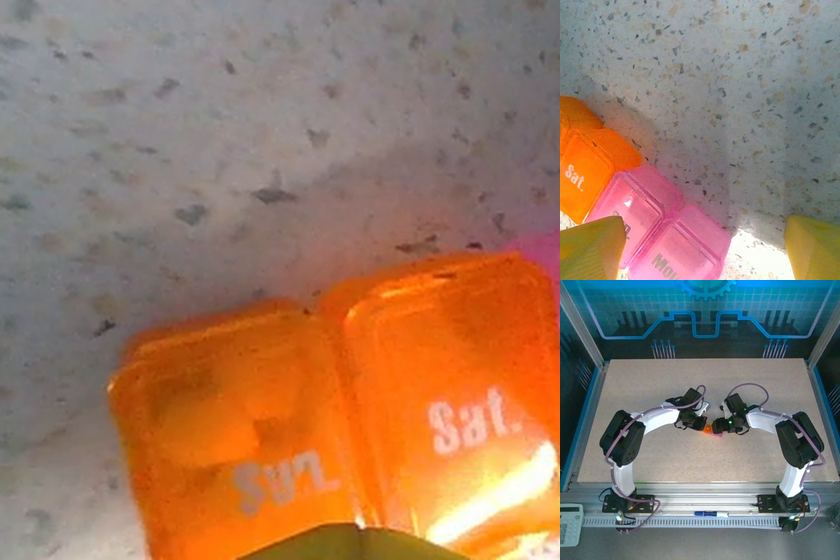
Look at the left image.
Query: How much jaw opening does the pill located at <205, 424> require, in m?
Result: roughly 0.011 metres
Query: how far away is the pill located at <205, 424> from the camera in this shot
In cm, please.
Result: roughly 10.2 centimetres
